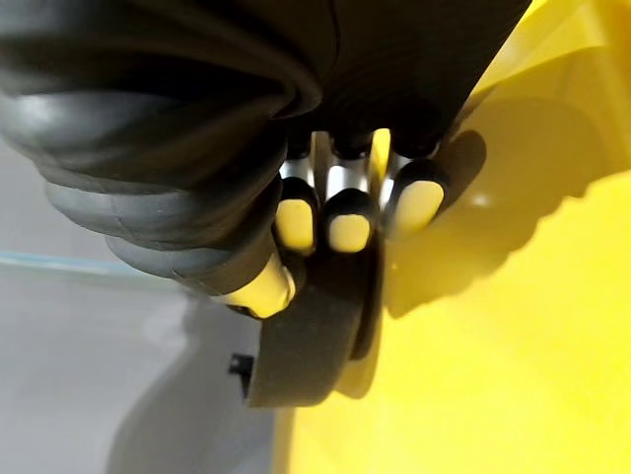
The range from the camera to pixel column 530, row 295 is 0.090 m.
Of pixel column 473, row 458 and pixel column 607, row 374, the more distant from the viewpoint is pixel column 473, row 458.
The range from the camera to pixel column 318, row 107 is 0.085 m.
Looking through the camera, pixel column 565, row 245 is about 0.083 m away.
From the viewpoint of this photo, pixel column 263, row 301 is 0.098 m away.
From where the picture was taken, pixel column 498, row 225 is about 0.102 m away.
The estimated distance from pixel column 318, row 107 to pixel column 473, row 458 is 0.126 m.
